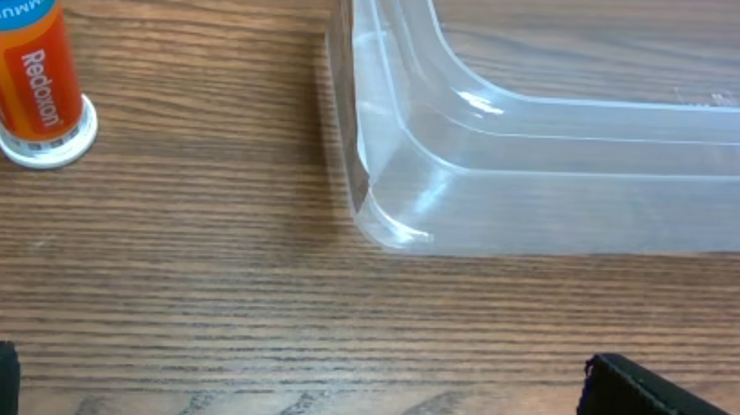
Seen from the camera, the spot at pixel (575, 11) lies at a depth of 306 millimetres.
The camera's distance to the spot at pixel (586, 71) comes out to 286 millimetres.
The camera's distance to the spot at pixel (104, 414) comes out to 165 millimetres.
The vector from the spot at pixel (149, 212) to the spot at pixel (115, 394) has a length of 60 millimetres.
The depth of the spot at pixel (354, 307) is 201 millimetres.
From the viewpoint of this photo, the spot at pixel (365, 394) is 189 millimetres away.
